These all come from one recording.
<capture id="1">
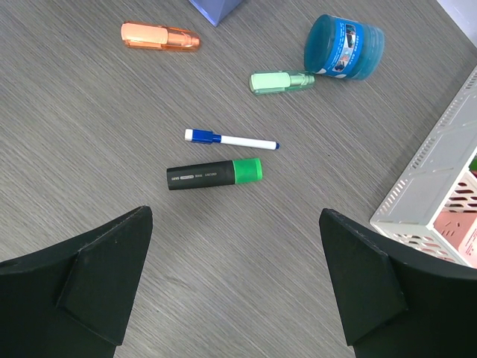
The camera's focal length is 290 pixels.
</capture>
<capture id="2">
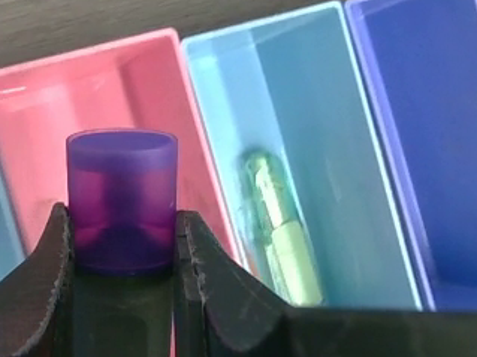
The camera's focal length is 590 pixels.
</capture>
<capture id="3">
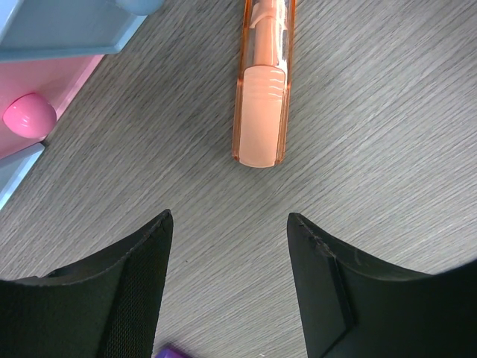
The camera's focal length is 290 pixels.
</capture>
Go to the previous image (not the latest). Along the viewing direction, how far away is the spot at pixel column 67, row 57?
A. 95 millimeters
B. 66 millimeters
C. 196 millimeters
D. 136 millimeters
C
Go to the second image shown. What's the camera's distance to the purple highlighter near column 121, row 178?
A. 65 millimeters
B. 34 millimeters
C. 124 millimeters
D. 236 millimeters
C
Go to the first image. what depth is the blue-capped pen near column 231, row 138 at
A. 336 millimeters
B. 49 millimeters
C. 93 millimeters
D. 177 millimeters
A
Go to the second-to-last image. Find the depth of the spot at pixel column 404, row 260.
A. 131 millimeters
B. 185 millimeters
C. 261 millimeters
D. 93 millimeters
C
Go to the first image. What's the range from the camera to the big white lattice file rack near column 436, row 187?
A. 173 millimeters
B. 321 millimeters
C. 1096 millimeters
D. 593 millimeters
B
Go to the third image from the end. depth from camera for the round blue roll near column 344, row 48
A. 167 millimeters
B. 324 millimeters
B
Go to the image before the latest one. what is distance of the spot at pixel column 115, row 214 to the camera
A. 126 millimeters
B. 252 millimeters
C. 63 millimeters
A
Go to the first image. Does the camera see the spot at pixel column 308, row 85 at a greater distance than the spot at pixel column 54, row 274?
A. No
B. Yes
B
